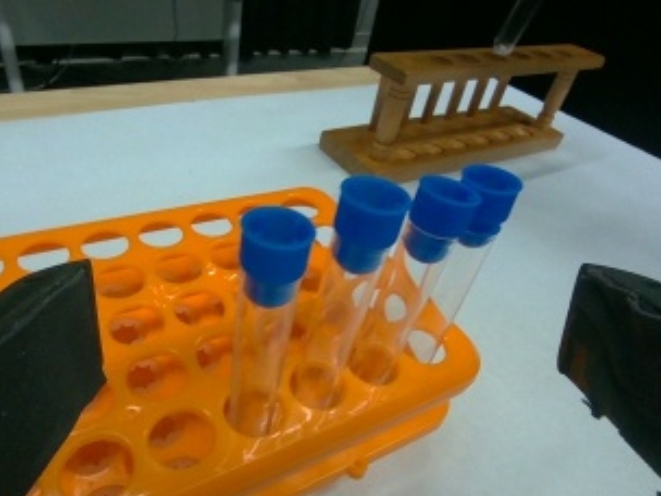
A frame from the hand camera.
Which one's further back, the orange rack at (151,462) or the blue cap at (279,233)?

the orange rack

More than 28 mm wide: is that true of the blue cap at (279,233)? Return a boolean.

false

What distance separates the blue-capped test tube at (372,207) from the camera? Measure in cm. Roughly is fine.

approximately 10 cm

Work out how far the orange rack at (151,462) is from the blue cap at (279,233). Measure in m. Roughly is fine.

approximately 0.07 m

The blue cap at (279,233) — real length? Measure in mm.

approximately 22 mm

